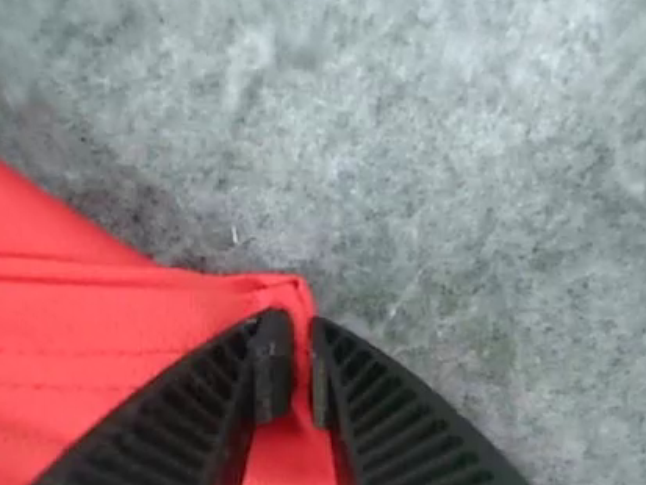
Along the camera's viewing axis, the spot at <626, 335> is 0.14 m out.
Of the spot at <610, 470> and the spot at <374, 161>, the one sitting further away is the spot at <610, 470>.
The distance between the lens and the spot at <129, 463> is 0.09 m.
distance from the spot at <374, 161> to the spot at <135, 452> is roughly 0.06 m
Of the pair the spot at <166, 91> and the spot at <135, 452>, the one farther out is the spot at <166, 91>.
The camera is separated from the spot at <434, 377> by 0.14 m.
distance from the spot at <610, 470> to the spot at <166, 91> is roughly 0.11 m
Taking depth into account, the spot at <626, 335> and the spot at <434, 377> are 0.04 m apart.
